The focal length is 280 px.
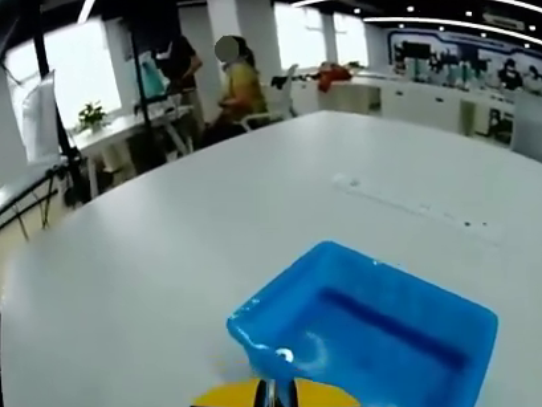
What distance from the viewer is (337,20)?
536.9 cm

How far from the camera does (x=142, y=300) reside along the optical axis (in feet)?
0.912

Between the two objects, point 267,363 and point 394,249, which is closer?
point 267,363

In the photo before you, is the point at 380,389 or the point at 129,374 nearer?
the point at 380,389

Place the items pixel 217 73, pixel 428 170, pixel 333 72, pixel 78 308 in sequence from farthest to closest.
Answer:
1. pixel 217 73
2. pixel 333 72
3. pixel 428 170
4. pixel 78 308

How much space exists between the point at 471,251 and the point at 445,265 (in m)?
0.054

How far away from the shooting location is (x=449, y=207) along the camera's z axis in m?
0.373

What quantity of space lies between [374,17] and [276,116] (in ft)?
17.509

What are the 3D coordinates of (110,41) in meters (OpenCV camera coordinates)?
(-2.402, -2.576, 3.254)

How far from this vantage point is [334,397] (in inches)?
3.07

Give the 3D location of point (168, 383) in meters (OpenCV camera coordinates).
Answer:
(-0.086, 0.146, 0.185)

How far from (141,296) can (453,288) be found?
1.132 feet

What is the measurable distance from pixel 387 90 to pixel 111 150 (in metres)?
2.805

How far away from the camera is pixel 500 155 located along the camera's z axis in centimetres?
57.8

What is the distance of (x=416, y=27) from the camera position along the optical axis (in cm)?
452.0

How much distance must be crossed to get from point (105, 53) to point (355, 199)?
4.524 m

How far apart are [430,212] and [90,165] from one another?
79.34 inches

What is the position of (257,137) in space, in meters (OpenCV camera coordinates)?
(-0.039, -0.197, 0.815)

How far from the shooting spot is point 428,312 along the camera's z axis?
0.185 meters

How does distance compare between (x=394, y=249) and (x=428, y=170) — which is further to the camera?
(x=428, y=170)

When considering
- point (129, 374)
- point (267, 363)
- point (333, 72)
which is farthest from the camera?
point (333, 72)

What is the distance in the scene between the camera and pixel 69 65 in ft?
9.572

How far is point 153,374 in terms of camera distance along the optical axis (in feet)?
0.636
